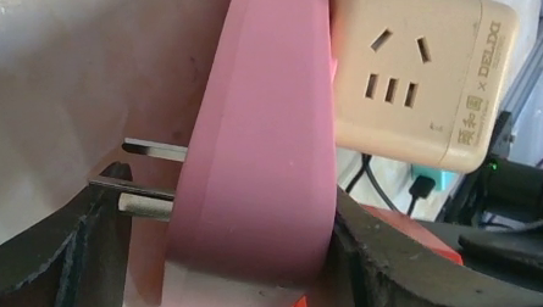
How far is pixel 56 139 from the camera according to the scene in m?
0.153

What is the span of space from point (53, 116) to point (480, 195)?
0.528 m

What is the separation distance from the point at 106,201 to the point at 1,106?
5.1cm

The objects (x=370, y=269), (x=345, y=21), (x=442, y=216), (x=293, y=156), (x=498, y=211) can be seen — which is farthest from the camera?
(x=498, y=211)

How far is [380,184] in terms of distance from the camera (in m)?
0.385

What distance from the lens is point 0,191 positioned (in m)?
0.142

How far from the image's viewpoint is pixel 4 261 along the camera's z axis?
0.079 meters

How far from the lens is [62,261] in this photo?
3.18 inches

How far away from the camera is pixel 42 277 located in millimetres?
72

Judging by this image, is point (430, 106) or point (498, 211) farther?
point (498, 211)

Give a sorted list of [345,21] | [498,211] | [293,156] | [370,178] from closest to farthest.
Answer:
1. [293,156]
2. [345,21]
3. [370,178]
4. [498,211]

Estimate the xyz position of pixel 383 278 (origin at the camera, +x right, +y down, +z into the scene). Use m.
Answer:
(0.015, 0.017, 0.078)

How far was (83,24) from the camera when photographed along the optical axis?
150mm

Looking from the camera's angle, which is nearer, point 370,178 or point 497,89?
point 497,89

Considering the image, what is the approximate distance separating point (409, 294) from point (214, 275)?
5.1 centimetres

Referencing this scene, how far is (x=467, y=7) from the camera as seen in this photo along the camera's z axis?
169mm

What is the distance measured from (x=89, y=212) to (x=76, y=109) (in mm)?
64

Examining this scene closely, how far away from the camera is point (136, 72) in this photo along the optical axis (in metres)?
0.172

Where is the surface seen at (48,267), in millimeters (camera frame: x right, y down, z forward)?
(-33, 17, 76)

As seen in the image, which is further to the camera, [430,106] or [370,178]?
[370,178]

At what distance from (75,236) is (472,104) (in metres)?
0.130

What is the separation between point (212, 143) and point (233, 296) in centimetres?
3.6

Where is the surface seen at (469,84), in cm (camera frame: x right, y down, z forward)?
(6.1, -2.2, 17.1)
